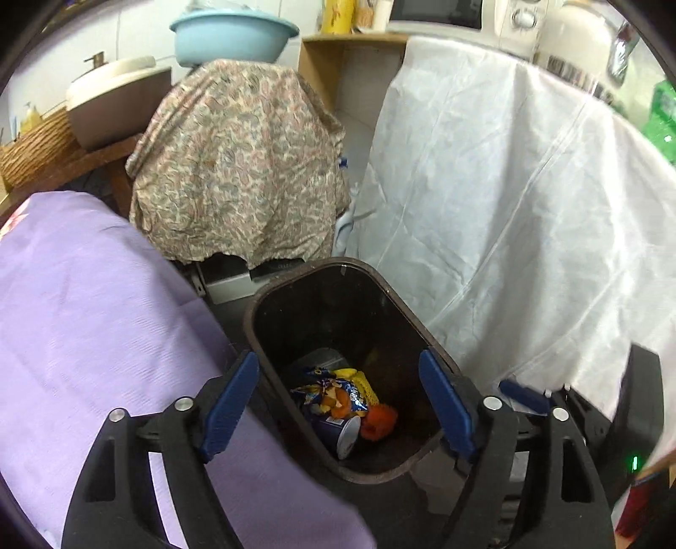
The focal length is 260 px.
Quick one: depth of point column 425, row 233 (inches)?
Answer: Approx. 15.7 in.
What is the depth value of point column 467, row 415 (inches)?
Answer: Approx. 2.7 in.
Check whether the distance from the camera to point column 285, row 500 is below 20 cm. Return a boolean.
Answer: True
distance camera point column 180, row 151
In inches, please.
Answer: Approx. 16.6 in.
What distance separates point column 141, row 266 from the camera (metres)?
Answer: Approx. 0.141 m.
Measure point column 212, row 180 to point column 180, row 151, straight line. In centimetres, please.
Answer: Approx. 11.5 cm.
